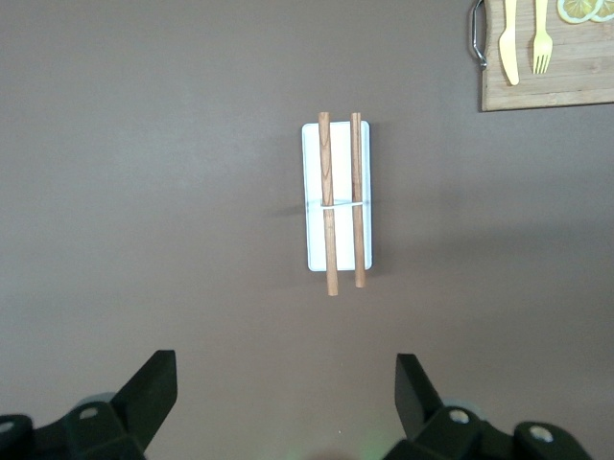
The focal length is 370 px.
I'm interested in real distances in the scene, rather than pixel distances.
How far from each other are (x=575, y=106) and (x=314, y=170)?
418 millimetres

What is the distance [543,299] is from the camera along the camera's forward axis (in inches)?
24.79

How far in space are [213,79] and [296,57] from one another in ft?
0.448

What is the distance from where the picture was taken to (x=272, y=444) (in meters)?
0.698

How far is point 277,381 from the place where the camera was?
67.5 centimetres

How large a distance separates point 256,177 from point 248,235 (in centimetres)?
9.8

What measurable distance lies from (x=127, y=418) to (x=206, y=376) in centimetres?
61.4

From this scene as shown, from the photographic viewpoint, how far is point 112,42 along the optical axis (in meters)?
0.584

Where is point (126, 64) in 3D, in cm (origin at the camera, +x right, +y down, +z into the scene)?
(-29.4, -27.1, 58.9)

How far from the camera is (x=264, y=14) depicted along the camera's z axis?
1.865 ft

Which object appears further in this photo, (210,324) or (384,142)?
(210,324)

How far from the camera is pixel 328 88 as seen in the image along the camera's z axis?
1.917 ft

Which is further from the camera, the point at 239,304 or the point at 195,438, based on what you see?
the point at 195,438

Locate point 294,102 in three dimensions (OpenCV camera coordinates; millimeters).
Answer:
(-25, -210, 590)

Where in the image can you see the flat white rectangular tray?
[338, 195]

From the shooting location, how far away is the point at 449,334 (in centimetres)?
64.7

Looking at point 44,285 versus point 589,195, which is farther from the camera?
point 44,285

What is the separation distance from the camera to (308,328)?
655 mm
